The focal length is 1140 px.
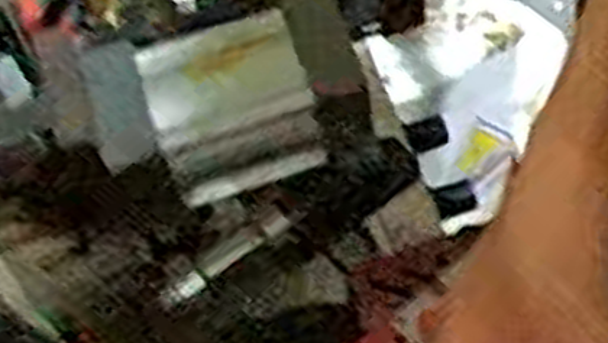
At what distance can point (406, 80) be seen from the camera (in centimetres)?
103.9

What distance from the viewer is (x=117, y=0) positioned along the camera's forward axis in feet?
2.054

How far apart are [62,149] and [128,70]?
0.057 meters

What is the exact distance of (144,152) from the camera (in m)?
0.588

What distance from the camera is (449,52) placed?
1057mm

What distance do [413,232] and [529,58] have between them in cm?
43.7

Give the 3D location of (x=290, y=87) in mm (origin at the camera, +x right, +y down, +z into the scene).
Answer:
(-7, -44, 594)

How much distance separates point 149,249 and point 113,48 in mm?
116

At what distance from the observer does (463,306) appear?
430 mm

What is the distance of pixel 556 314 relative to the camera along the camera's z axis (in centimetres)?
42.1

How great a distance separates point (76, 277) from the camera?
0.648 metres

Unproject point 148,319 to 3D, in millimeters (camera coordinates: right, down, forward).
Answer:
(-86, 81, 636)

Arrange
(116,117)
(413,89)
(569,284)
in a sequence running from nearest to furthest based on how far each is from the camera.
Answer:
(569,284), (116,117), (413,89)

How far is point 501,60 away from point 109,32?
571 millimetres

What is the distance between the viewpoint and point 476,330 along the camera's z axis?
42.5 centimetres

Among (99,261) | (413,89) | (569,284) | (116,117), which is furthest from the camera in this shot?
(413,89)

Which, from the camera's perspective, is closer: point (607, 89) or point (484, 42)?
point (607, 89)

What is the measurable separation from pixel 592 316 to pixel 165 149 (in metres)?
0.255

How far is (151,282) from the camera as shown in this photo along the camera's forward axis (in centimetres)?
65.7

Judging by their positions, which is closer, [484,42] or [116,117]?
[116,117]

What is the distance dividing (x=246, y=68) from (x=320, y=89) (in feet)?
0.146

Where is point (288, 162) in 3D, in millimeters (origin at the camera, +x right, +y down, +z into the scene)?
(-8, -5, 624)
